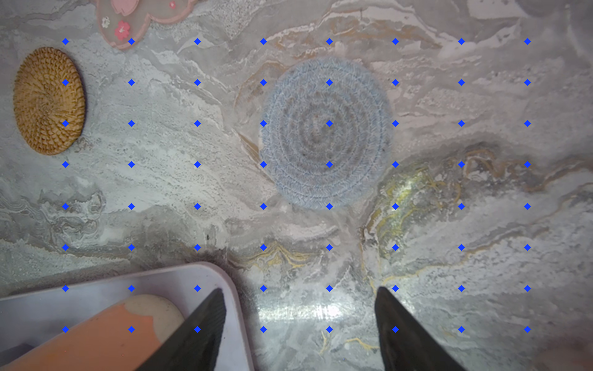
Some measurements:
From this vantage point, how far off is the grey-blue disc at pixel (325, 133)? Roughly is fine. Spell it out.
One hundred sixty-five millimetres.
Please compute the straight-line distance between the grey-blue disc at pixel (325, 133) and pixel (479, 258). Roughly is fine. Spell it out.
One hundred thirty-six millimetres.
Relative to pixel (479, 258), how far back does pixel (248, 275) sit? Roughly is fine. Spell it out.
Forty-two millimetres.
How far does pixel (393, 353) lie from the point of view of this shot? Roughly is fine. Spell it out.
Eighty-one millimetres.
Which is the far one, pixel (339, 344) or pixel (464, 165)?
Pixel (339, 344).
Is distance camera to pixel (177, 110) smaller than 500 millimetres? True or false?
True.
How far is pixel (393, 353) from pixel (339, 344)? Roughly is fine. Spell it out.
One hundred nine millimetres.
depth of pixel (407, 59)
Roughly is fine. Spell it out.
One hundred fifty millimetres.
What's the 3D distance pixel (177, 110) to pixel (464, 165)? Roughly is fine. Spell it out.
Two hundred thirty-nine millimetres.
